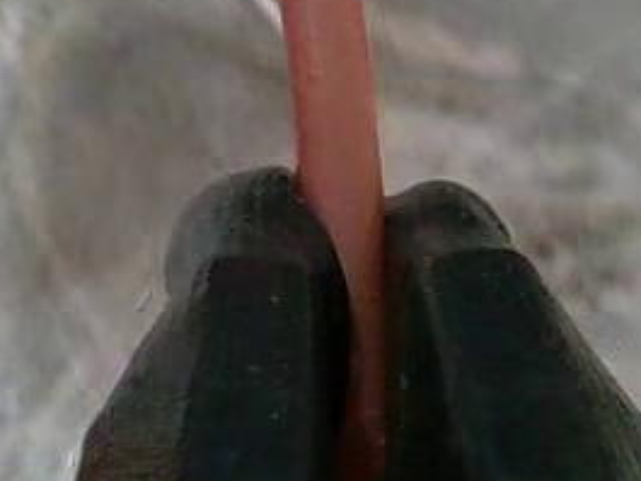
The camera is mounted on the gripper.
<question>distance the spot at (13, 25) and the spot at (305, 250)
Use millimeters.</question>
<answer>Around 869 mm.</answer>
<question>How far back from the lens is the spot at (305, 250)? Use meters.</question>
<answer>Around 0.078 m.</answer>
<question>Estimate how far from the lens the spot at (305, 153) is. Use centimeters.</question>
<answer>Around 8.4 cm.</answer>
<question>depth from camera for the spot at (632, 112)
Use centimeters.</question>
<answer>Around 115.6 cm.</answer>
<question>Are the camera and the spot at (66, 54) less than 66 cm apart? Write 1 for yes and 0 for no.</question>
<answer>0</answer>
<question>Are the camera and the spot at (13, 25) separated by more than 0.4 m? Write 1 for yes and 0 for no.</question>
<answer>1</answer>
